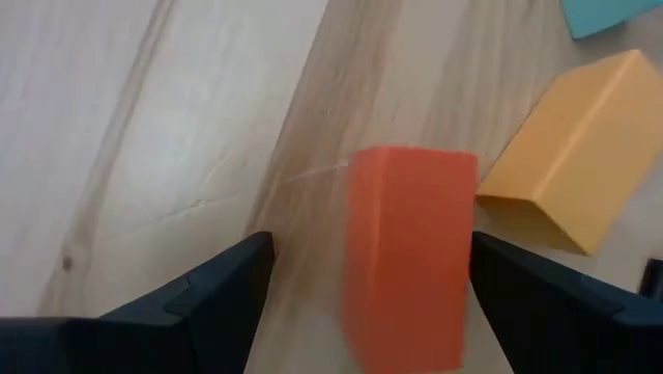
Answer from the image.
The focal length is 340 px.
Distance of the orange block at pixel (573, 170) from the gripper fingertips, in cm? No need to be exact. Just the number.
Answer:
6
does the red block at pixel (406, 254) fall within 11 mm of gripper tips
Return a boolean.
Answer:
false
